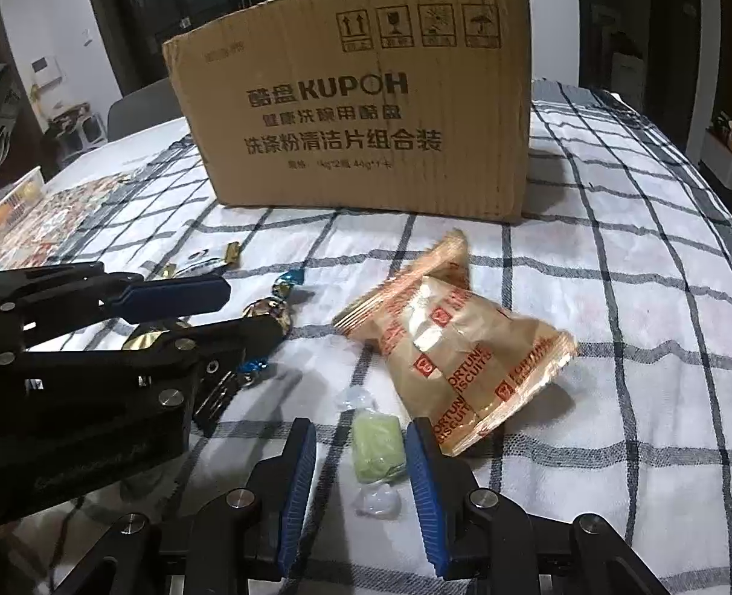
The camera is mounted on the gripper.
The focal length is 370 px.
Q: Find which of the point at (139,58) and the point at (117,507) lies farther from the camera.
A: The point at (139,58).
Q: Check whether the point at (638,357) lies at a greater depth than the point at (532,131). Write 1 for yes and 0 for no.
A: 0
Q: Given 20cm, is the point at (629,180) nearer the camera than that? Write 1 for yes and 0 for no.
A: 0
Q: Is the point at (448,348) or is the point at (155,55) the farther one from the camera?
A: The point at (155,55).
